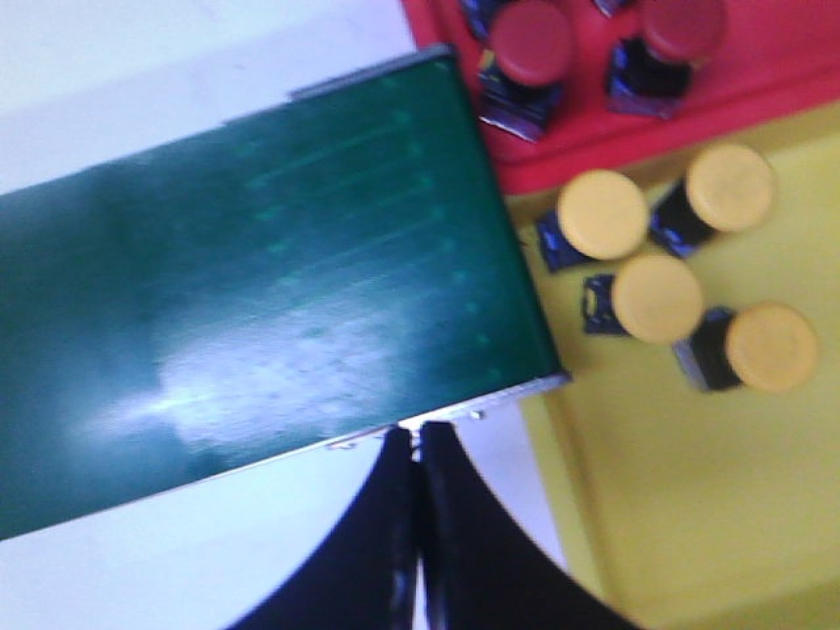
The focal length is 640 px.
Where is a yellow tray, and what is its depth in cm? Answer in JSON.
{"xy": [696, 502], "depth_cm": 34.1}
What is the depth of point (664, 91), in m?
0.322
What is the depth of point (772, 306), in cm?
28.3
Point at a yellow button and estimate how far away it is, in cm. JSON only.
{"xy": [601, 209], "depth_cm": 27.9}
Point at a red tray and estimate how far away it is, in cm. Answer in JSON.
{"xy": [775, 68], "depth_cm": 35.8}
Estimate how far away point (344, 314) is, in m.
0.286
